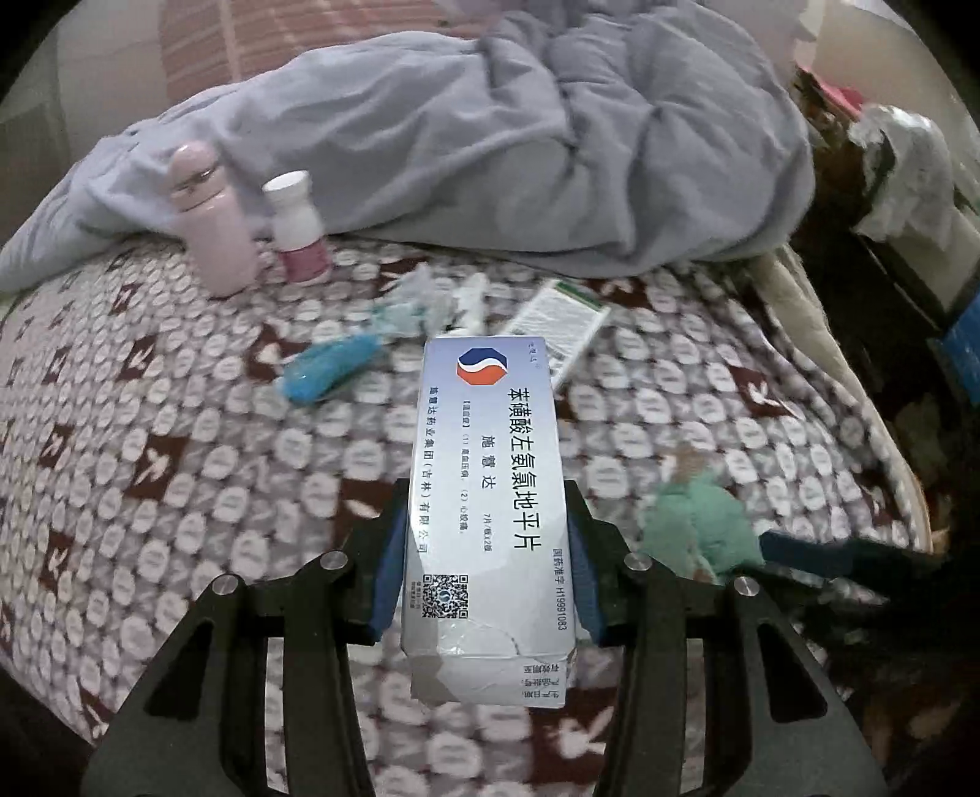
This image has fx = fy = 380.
What would you say the width of the white medicine box is?
A) 73 mm
B) 120 mm
C) 27 mm
D) 44 mm
D

which one closer to camera, the patterned bed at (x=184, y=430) or the white medicine box?
A) the patterned bed
B) the white medicine box
B

Estimate how far from the lens the grey duvet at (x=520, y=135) is.
A) 117 mm
B) 239 mm
C) 58 mm
D) 28 mm
B

